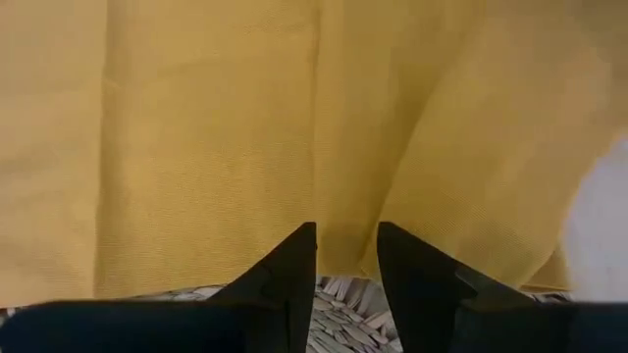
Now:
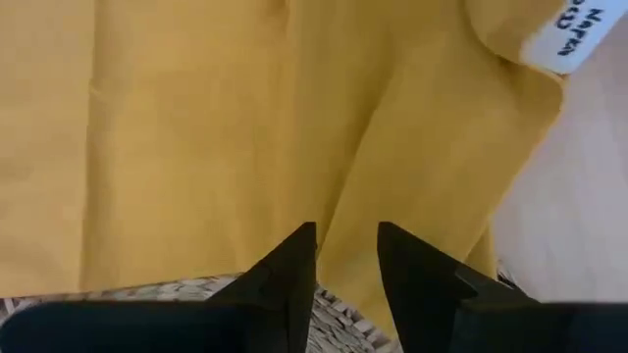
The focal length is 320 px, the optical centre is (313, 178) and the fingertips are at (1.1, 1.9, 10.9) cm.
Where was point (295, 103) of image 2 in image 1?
[332, 95]
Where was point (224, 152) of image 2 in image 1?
[251, 146]
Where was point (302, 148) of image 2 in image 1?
[340, 143]
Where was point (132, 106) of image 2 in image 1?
[149, 98]
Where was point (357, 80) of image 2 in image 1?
[400, 72]
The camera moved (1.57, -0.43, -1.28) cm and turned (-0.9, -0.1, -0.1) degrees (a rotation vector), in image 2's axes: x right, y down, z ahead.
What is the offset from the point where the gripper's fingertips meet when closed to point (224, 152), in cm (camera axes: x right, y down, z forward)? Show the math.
In image 1: (251, 146)
Lens distortion: small
Corrected for the turn = (251, 146) rotated by (0.9, 0.1, 0.1) degrees = (252, 141)
Parallax in x = 252 - 224 = 28 px
Pixels from centre = 252 - 313 = -61 px
Depth = (focal length * move right - pixels from centre * move ahead) / parallax = (320 * 1.57 - (-61) * (-1.28)) / 28 = (502.4 - 78.08) / 28 = 424.32 / 28 = 15.2 cm
Right of the camera = (x - centre x) * depth / focal length = (224 - 313) * 15.2 / 320 = -4.2 cm
Down from the camera = (y - centre y) * depth / focal length = (152 - 178) * 15.2 / 320 = -1.2 cm
From the fingertips = (right, down, depth) - fingertips = (-4.2, -1.2, 15.2) - (1.1, 1.9, 10.9) = (-5.3, -3.1, 4.3) cm
Between the fingers? no
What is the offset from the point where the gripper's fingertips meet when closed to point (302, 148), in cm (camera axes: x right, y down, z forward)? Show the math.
In image 1: (340, 143)
Lens distortion: small
Corrected for the turn = (340, 143) rotated by (0.9, 0.1, 0.1) degrees = (341, 138)
Parallax in x = 341 - 302 = 39 px
Pixels from centre = 341 - 313 = 28 px
Depth = (focal length * move right - pixels from centre * move ahead) / parallax = (320 * 1.57 - 28 * (-1.28)) / 39 = (502.4 - (-35.84)) / 39 = 538.24 / 39 = 13.8 cm
Right of the camera = (x - centre x) * depth / focal length = (302 - 313) * 13.8 / 320 = -0.5 cm
Down from the camera = (y - centre y) * depth / focal length = (148 - 178) * 13.8 / 320 = -1.3 cm
From the fingertips = (right, down, depth) - fingertips = (-0.5, -1.3, 13.8) - (1.1, 1.9, 10.9) = (-1.6, -3.2, 2.9) cm
Between the fingers? no
